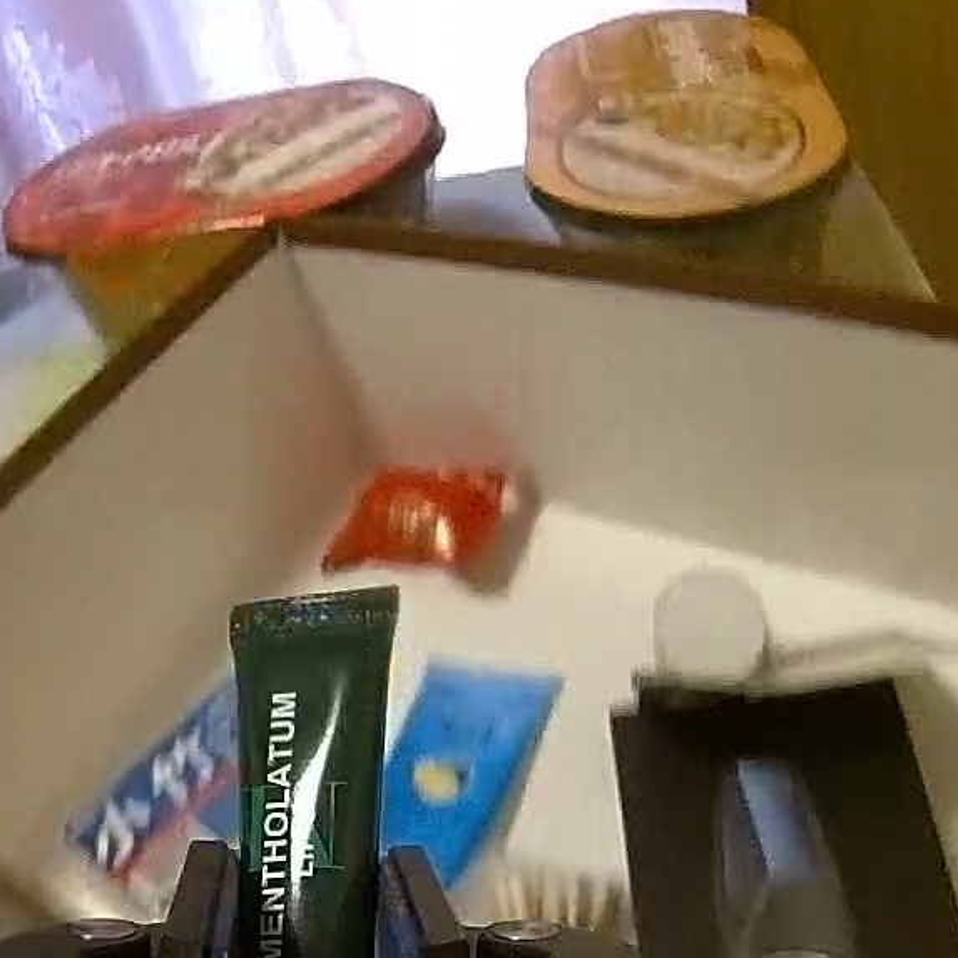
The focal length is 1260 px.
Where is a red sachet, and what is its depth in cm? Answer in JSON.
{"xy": [417, 512], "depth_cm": 43.8}
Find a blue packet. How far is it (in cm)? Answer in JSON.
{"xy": [479, 761], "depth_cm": 37.5}
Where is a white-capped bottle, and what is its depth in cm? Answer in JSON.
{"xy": [713, 621], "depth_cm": 34.3}
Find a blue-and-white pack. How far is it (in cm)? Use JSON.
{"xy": [159, 801], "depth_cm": 36.9}
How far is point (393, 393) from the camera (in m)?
0.46
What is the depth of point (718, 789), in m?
0.30
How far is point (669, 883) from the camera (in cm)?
28.9
